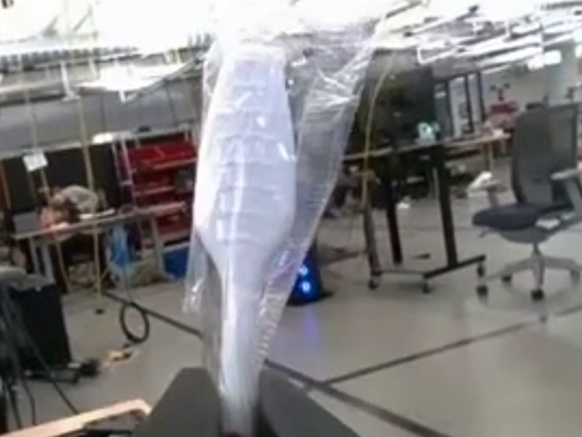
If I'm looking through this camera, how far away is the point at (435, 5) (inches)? about 217 in
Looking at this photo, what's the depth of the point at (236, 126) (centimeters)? about 10 cm
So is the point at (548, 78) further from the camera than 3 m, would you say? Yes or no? yes
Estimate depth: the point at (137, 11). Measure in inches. about 216 in
